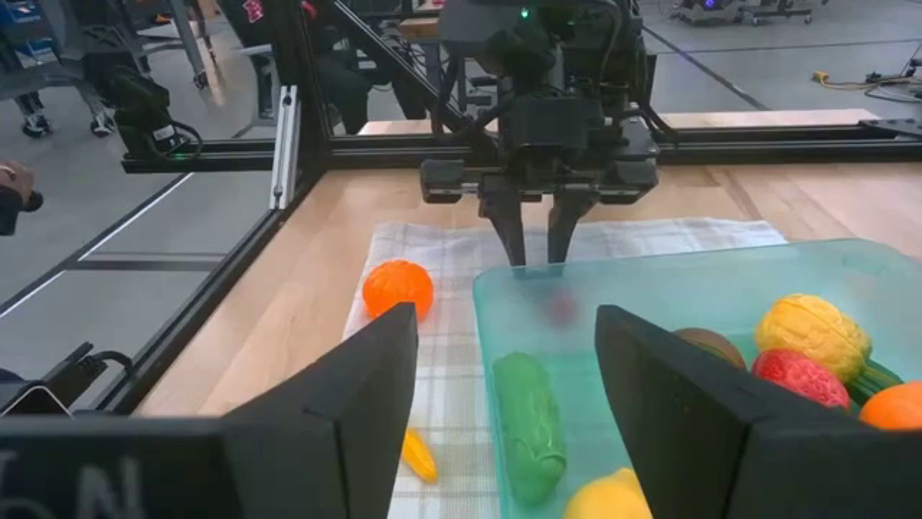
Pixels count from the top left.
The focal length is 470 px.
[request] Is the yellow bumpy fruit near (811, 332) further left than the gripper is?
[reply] no
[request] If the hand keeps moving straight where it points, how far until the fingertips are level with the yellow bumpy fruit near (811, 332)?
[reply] 13.5 cm
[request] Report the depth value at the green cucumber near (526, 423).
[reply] 24.1 cm
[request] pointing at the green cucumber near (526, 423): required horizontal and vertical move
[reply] 2.4 cm right and 11.0 cm down
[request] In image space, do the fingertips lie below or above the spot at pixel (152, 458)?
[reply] above
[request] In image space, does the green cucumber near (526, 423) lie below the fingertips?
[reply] yes
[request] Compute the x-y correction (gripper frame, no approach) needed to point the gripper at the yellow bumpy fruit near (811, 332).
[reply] 18.9 cm right and 7.7 cm down
